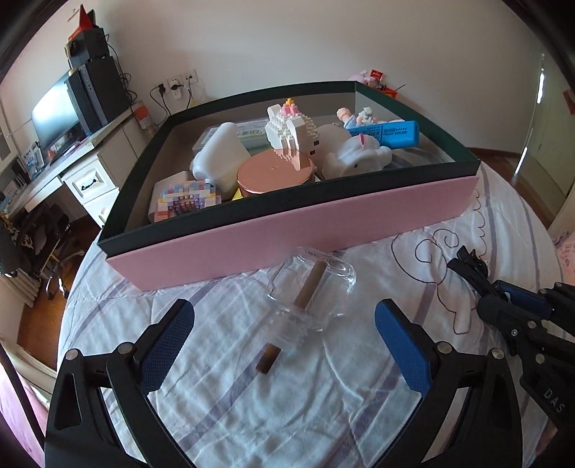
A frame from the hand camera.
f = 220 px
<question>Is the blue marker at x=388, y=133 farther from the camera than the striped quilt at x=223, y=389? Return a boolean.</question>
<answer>true</answer>
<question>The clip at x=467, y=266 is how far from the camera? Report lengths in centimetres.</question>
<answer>11.0</answer>
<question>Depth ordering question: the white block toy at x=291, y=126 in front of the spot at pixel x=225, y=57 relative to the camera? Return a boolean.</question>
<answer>true</answer>
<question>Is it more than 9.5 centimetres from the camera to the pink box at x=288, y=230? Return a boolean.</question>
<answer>true</answer>
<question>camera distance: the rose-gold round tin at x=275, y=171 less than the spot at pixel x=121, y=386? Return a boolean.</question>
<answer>false</answer>
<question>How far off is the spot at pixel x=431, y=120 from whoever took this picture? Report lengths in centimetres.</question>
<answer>122.6</answer>
